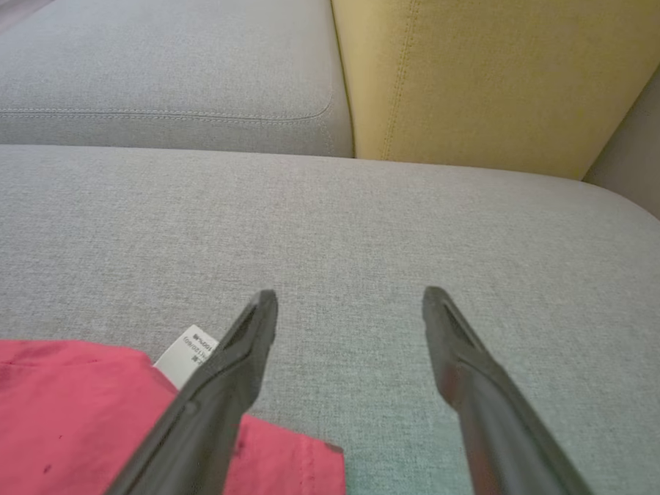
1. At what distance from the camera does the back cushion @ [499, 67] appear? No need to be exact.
36 centimetres
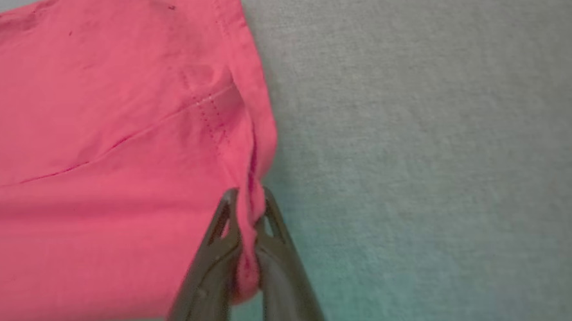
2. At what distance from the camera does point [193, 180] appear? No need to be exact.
14 centimetres
